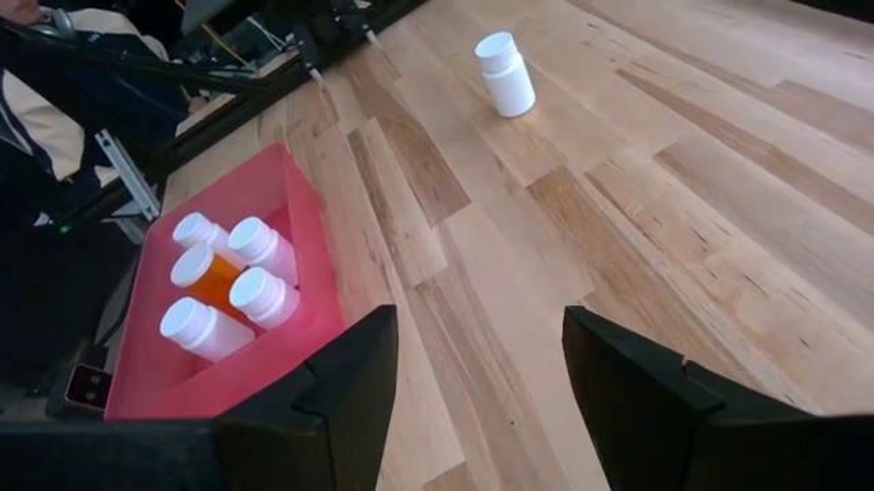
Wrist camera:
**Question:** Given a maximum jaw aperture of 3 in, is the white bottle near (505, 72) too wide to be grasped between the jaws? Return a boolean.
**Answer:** false

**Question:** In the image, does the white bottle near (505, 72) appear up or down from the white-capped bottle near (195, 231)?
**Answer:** up

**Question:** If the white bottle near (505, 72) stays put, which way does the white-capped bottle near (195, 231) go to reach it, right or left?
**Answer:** right

